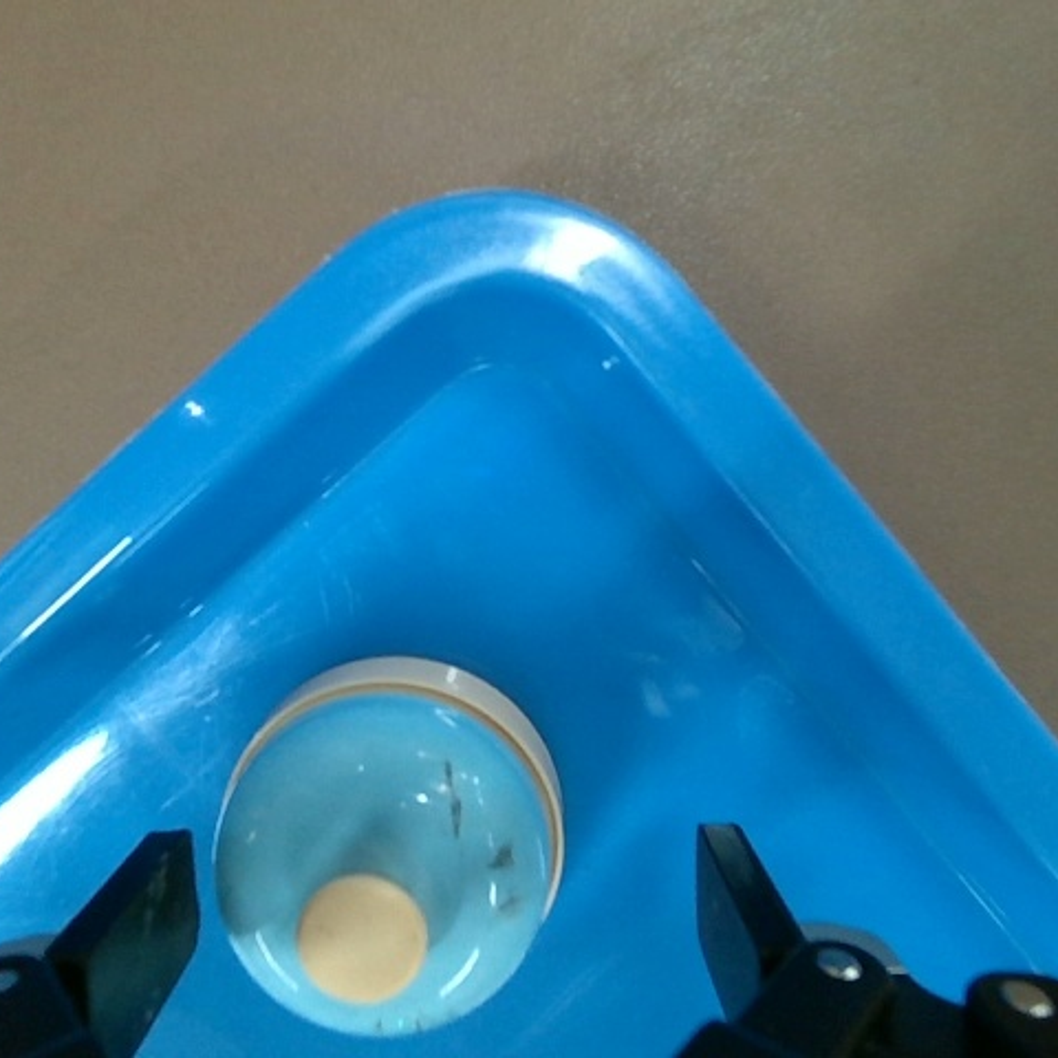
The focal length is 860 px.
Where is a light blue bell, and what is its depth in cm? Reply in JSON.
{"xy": [391, 834], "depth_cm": 13.2}
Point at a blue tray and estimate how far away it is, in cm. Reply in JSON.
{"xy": [519, 287], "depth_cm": 12.9}
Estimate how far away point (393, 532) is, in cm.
16.3
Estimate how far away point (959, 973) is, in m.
0.17
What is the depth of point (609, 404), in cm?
14.6
